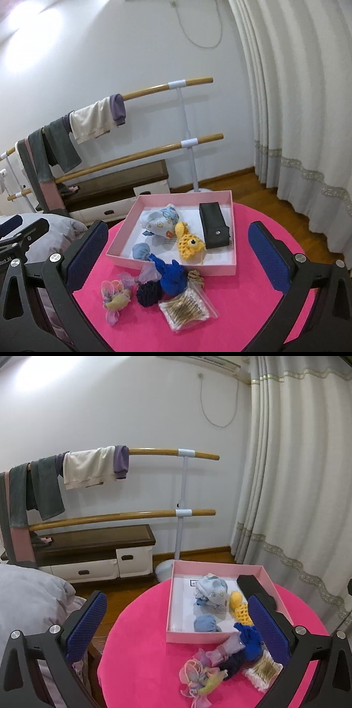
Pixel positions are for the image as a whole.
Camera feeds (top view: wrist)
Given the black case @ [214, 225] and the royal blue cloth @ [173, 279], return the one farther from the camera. The black case is further away.
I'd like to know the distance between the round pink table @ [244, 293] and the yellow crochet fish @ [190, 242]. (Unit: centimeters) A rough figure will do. It comes to 16 cm.
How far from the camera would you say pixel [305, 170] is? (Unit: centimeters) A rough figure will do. The camera is 97 cm from pixel [305, 170].
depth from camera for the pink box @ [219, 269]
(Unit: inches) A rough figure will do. Somewhere near 11 in.
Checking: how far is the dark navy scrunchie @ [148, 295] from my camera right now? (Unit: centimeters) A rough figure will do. I'd say 25 cm.
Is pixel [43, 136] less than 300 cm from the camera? yes
